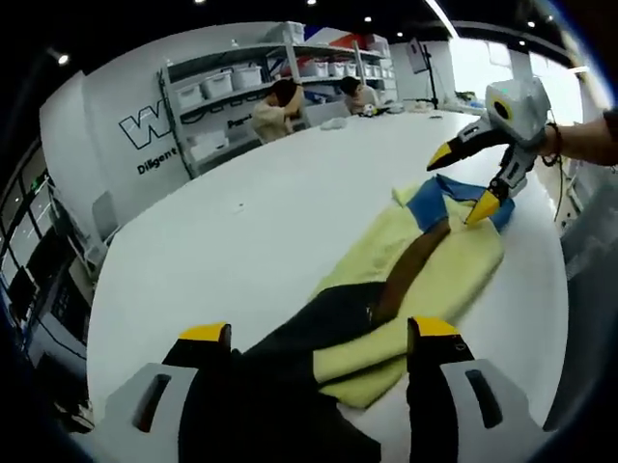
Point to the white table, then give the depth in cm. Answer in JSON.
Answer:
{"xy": [241, 222], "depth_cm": 36.3}

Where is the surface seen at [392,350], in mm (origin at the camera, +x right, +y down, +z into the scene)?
(56, 85, 120)

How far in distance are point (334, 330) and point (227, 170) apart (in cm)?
78.4

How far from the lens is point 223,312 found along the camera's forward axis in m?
0.21

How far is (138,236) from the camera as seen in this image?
46.8 centimetres

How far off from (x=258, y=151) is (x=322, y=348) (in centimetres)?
92.4

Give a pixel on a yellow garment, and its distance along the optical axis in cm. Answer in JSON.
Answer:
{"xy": [454, 260], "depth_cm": 16.7}

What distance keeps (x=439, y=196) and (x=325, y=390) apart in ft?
0.83

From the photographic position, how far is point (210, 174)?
31.27 inches

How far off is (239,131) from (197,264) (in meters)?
2.65

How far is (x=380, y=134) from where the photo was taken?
0.71m

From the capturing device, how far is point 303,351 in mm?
131

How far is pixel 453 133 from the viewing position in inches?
24.66

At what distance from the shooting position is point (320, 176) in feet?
1.50

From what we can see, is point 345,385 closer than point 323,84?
Yes

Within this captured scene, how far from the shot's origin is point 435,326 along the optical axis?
0.09m

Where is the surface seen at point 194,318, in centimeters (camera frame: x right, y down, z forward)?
(-14.5, 10.7, 20.3)

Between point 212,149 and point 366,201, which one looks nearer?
point 366,201

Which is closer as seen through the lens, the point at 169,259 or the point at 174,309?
the point at 174,309
